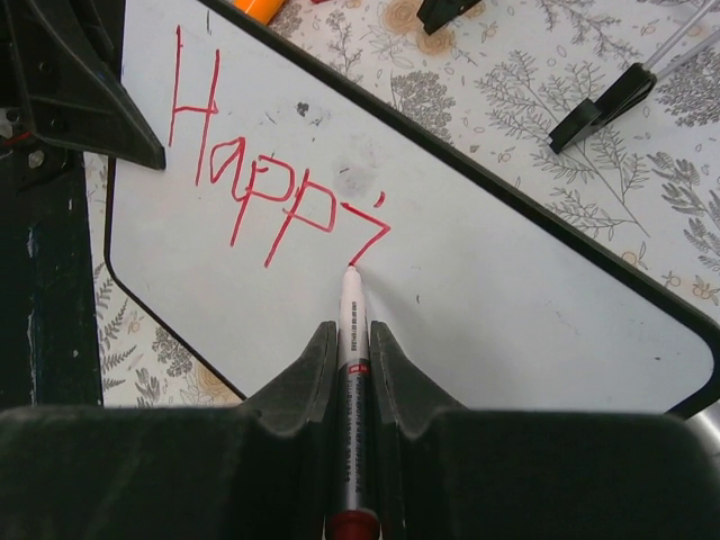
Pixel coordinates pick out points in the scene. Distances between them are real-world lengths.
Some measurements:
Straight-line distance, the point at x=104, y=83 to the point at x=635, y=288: 257 mm.
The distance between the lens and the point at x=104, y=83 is 224 mm.
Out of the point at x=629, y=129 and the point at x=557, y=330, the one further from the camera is the point at x=629, y=129.
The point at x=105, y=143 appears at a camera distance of 244 mm.
